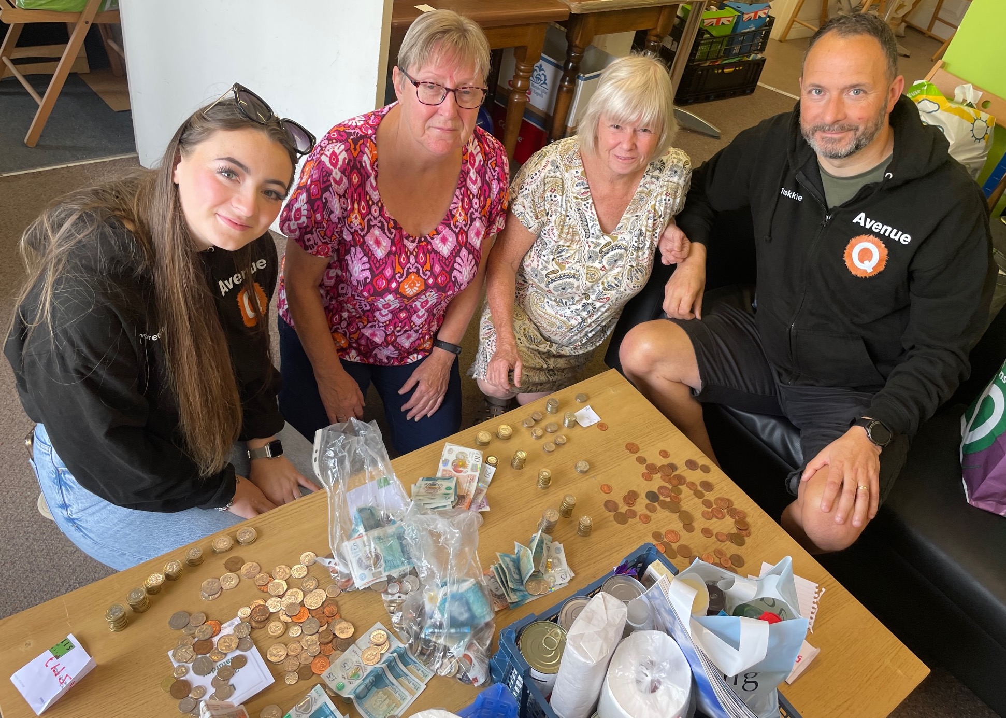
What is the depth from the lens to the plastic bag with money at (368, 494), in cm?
127.3
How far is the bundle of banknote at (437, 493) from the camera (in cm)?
131.4
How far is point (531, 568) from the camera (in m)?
1.209
